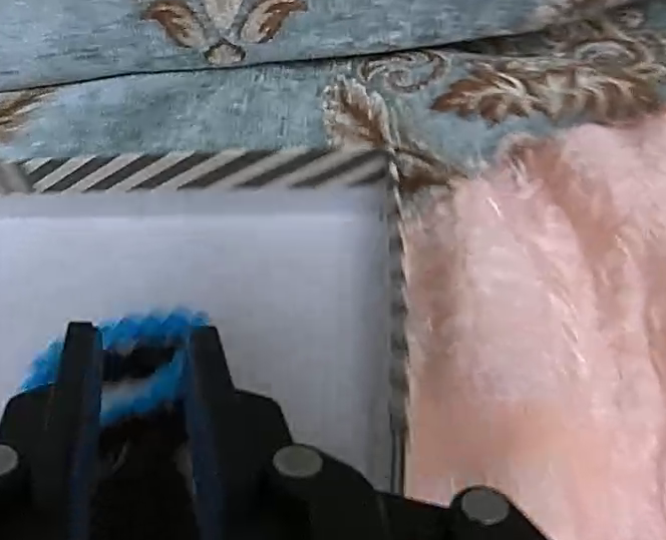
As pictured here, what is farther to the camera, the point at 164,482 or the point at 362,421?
the point at 362,421

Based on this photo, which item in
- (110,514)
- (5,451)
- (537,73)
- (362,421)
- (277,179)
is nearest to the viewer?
(5,451)

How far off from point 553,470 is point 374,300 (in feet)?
0.292

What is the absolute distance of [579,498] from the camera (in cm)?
17.2

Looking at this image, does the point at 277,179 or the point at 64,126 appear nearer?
the point at 277,179

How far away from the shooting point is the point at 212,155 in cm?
22.0

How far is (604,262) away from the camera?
0.219m

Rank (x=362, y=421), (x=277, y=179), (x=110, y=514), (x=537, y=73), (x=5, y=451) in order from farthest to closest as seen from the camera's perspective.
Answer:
(x=537, y=73)
(x=277, y=179)
(x=362, y=421)
(x=110, y=514)
(x=5, y=451)

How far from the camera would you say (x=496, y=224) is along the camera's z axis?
22.6 centimetres

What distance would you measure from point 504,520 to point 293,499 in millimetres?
29

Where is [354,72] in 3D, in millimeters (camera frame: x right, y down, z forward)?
(12, -88, 271)

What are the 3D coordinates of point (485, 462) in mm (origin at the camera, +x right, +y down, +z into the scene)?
(50, 59, 181)

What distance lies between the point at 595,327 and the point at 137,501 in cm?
16.6

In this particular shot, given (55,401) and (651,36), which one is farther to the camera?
(651,36)

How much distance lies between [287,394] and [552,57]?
184 millimetres

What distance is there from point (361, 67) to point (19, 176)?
6.33 inches

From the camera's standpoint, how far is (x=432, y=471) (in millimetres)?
187

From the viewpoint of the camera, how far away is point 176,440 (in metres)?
0.165

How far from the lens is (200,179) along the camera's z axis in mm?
229

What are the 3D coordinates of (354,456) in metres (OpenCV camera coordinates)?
(0.009, 0.059, 0.192)

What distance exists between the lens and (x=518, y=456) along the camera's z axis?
17.7cm

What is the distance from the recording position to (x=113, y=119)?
10.25 inches

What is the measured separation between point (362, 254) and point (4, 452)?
0.171 meters
